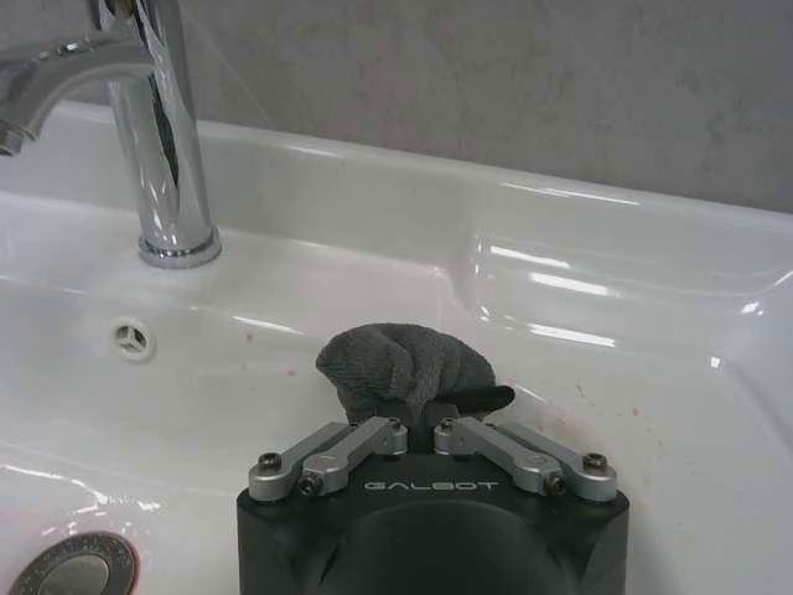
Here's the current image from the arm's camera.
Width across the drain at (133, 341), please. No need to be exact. It measures about 0.03 m.
